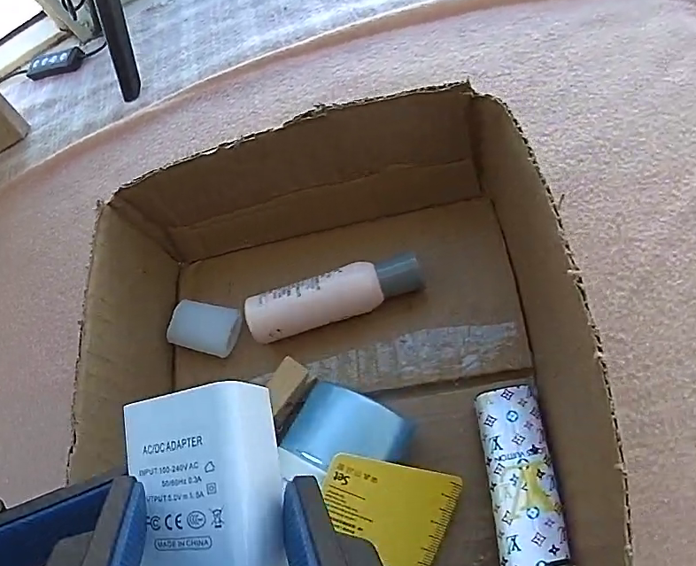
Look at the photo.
- nearer to lens (the box located at (x=577, y=305) / the spot at (x=437, y=419)): the box located at (x=577, y=305)
- the box located at (x=577, y=305) → the spot at (x=456, y=396) length: 69 millimetres
- lens-to-spot at (x=446, y=419) distance: 199 millimetres
